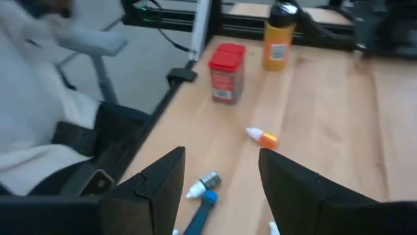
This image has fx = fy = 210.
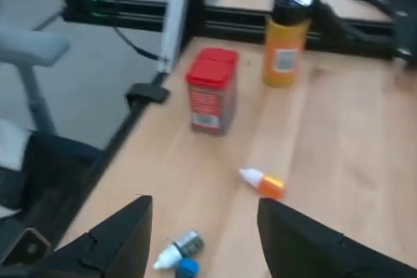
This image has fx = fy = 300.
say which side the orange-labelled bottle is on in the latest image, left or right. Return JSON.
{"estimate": "right"}

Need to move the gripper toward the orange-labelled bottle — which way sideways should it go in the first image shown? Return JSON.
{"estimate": "right"}

